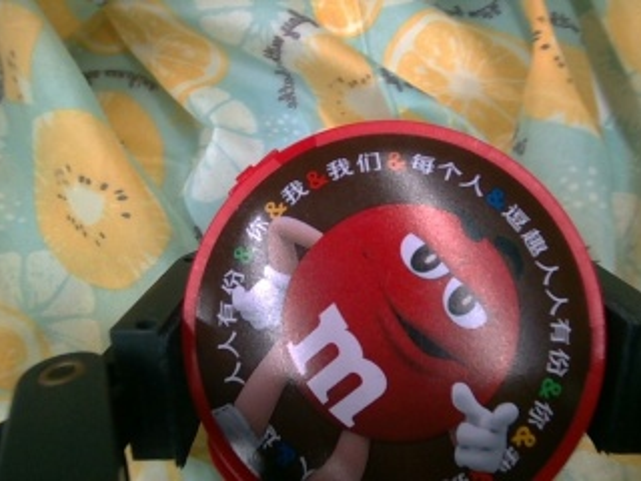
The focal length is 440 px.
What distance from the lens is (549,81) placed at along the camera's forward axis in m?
0.105

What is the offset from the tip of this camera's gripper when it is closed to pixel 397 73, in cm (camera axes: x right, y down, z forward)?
(1.0, -6.0, 2.1)

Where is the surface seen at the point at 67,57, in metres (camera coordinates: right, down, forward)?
(-0.060, -0.043, 0.105)

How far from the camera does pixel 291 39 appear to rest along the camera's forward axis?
0.395ft

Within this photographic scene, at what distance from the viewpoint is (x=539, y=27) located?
111 millimetres

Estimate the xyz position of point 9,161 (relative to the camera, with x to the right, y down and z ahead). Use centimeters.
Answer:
(-8.7, -2.2, 12.4)

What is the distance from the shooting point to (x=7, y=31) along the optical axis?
103 millimetres

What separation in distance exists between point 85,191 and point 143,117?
0.047 meters

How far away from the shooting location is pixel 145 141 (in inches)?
5.74

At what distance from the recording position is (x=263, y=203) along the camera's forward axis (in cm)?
6.2

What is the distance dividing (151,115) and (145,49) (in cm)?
2.0

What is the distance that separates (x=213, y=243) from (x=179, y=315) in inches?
0.53

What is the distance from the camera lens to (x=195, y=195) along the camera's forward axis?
0.401ft

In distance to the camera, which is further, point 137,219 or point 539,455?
point 137,219

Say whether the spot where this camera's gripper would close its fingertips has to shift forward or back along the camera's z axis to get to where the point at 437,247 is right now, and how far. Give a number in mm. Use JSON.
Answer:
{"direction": "back", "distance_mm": 54}

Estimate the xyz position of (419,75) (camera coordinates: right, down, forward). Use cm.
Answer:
(3.1, -5.1, 13.2)

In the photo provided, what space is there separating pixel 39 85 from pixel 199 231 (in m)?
0.050

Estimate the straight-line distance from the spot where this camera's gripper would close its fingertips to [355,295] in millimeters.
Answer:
55

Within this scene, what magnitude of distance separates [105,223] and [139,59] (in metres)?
0.061

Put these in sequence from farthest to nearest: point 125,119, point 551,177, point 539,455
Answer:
point 125,119 → point 551,177 → point 539,455

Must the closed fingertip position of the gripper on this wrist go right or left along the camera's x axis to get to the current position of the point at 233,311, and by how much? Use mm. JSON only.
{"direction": "left", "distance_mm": 26}

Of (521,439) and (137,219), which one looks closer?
(521,439)

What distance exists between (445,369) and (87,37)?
0.149 metres

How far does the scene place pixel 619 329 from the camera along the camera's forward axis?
60 mm

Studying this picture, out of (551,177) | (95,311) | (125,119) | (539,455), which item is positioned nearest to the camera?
(539,455)

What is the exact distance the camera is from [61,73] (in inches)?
4.07

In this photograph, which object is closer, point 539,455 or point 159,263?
point 539,455
